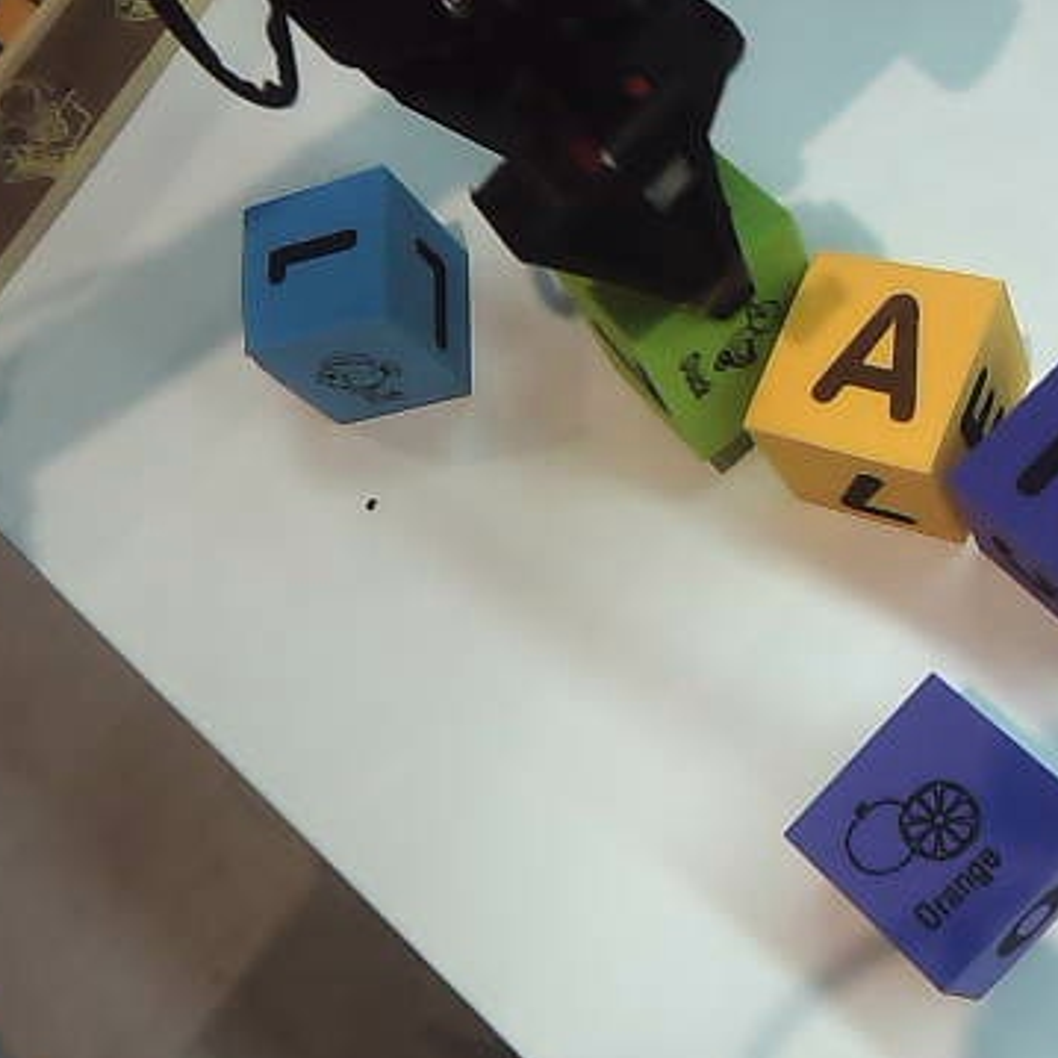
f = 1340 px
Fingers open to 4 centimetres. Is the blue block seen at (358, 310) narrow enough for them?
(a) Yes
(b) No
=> b
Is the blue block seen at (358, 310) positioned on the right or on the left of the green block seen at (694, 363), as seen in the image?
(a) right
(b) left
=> b
